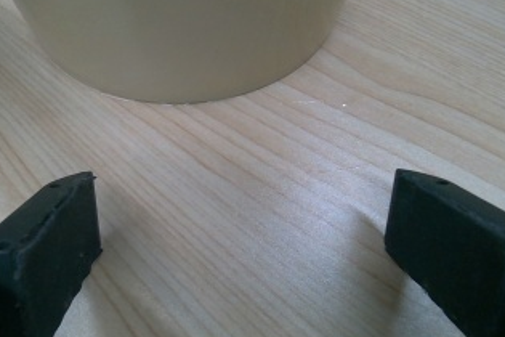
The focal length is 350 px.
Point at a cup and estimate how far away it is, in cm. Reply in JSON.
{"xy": [165, 36], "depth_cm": 9.7}
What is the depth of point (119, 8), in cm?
9.0
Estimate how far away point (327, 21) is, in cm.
12.4
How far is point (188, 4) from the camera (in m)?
0.088
